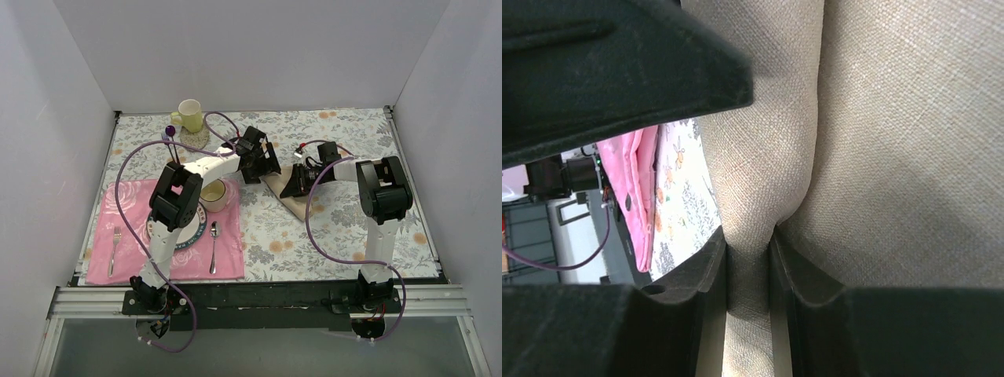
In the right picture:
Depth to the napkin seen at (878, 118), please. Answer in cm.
9.6 cm
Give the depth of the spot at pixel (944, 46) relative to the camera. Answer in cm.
7.9 cm
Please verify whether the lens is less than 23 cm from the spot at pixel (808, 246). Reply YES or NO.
YES
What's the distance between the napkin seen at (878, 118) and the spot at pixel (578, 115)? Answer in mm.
85 mm
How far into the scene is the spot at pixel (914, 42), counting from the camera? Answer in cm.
8.4 cm
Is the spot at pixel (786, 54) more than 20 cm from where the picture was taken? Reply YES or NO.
NO
